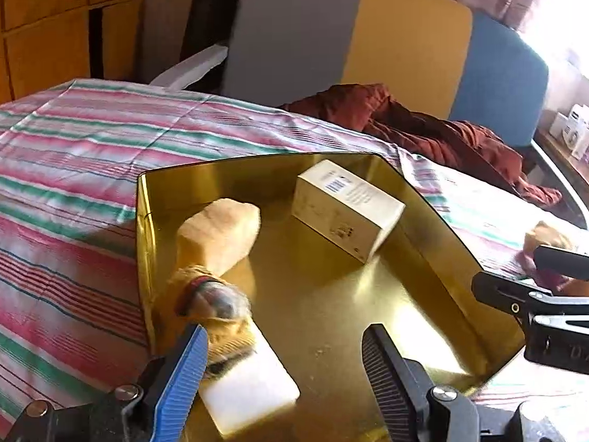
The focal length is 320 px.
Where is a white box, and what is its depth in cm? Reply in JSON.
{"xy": [339, 204], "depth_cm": 29.4}
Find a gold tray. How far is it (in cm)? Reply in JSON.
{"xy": [313, 297], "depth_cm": 27.6}
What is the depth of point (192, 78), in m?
0.725
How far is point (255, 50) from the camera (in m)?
0.915
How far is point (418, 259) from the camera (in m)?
0.329
